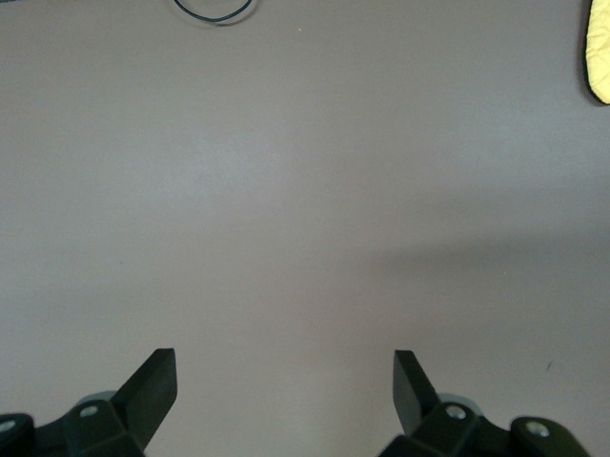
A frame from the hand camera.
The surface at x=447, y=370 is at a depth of 63 cm.
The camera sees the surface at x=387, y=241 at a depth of 60 cm.
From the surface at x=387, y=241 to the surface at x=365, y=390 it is 27 cm.
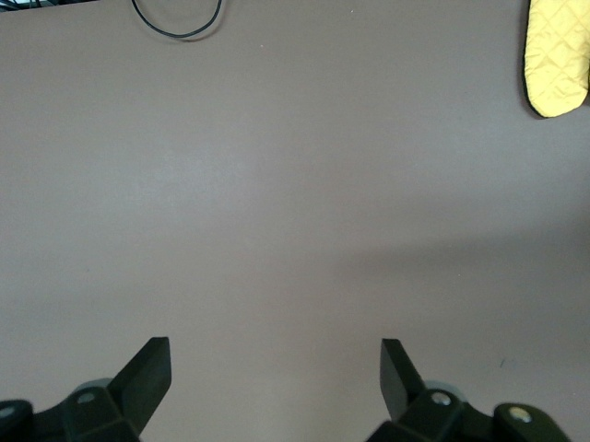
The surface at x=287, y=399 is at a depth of 64 cm.
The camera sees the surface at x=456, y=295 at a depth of 62 cm.
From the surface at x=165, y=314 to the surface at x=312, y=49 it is 52 cm.
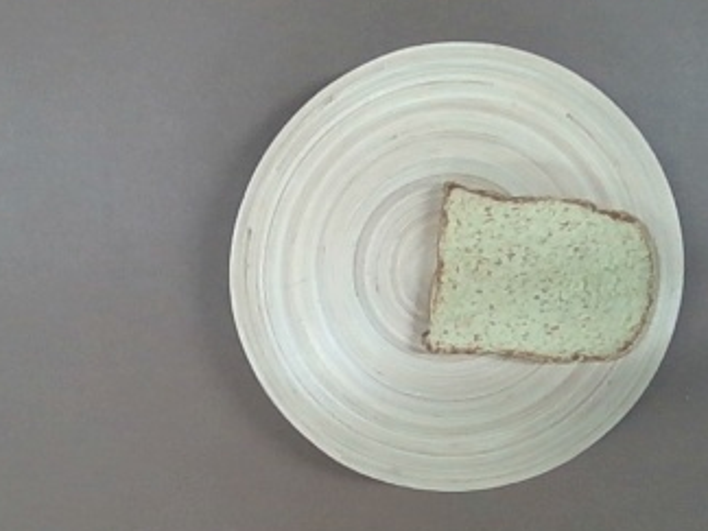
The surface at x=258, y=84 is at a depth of 60 cm.
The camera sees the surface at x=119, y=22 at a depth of 59 cm.
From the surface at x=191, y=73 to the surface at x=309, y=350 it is 21 cm.
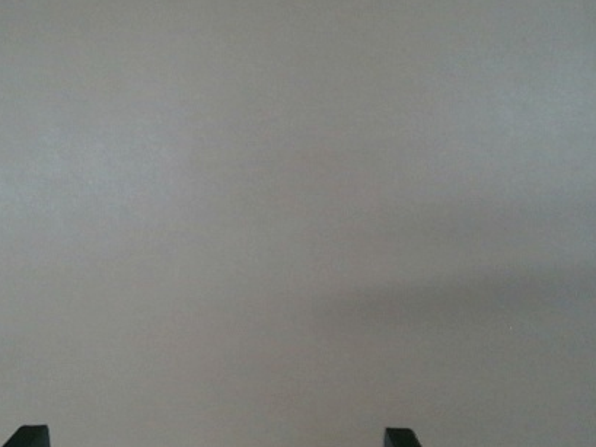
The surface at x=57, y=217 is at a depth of 59 cm.
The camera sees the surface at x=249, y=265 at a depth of 61 cm.
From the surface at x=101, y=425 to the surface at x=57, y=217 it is 24 cm.
